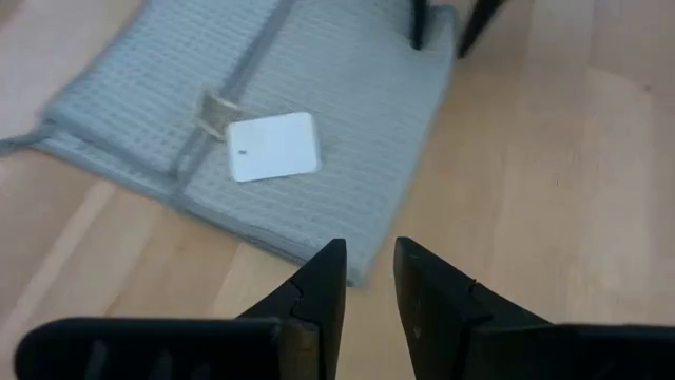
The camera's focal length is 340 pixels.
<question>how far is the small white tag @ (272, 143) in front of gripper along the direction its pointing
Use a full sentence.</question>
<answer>The remaining forward travel before the fingers are even with the small white tag @ (272, 143) is 10.9 cm.</answer>
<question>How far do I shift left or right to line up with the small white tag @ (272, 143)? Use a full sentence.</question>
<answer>The lateral offset of the small white tag @ (272, 143) from the gripper fingertips is 5.2 cm left.</answer>
